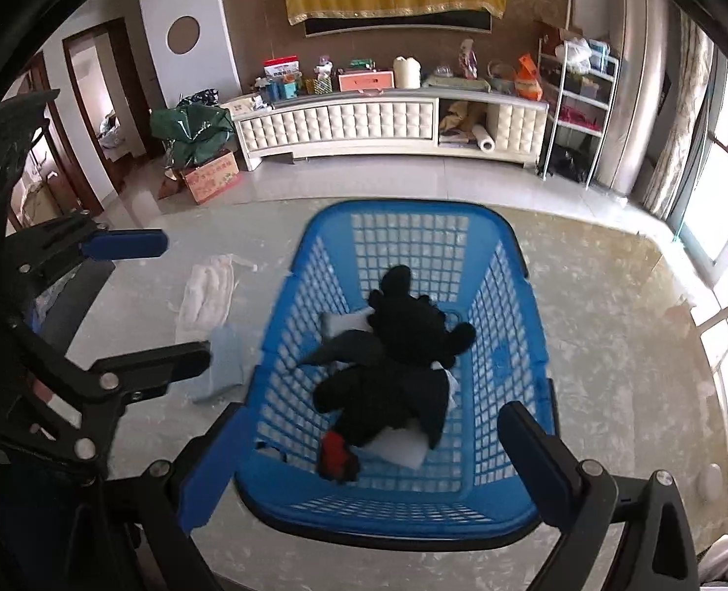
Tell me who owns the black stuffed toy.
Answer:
I can't tell who owns it from the photo.
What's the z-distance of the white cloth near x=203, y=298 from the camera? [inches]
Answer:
14.9
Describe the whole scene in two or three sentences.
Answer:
A blue plastic basket holding a black plush toy and some pale items sits on a shiny surface, with dark gripper parts at the edges of the view. Beyond it is a room with a long, low white cabinet topped with assorted items, a white shelf rack and curtains on the right. Doorways and a dark green bag are on the left.
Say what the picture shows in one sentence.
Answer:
A black stuffed toy lies in a blue plastic basket in a living space, seen from between dark gripper parts.
